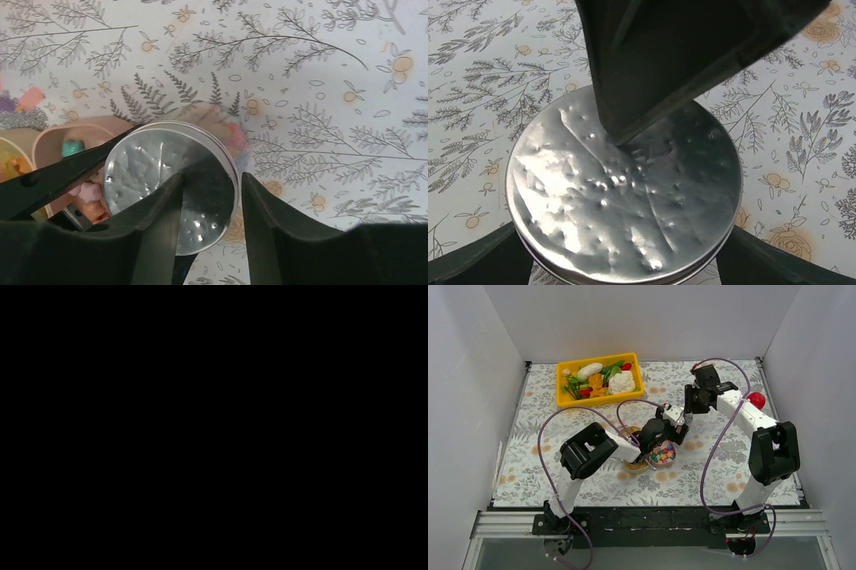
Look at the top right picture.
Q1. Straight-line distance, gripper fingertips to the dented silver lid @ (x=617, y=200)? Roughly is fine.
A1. 5 cm, roughly.

